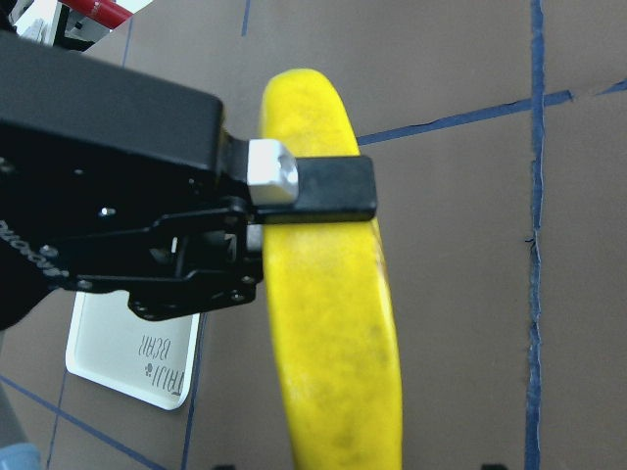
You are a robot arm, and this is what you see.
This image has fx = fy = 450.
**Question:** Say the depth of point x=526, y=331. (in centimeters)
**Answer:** The camera is 32.9 centimeters from point x=526, y=331.

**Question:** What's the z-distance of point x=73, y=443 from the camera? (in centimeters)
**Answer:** I'd say 74.1 centimeters.

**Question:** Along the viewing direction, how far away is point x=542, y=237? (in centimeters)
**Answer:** Somewhere near 33.4 centimeters.

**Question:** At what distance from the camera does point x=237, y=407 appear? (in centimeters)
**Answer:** Estimated at 50.9 centimeters.

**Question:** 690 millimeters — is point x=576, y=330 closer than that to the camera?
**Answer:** yes

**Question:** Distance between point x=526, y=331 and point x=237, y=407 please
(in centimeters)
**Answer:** Roughly 32.6 centimeters.

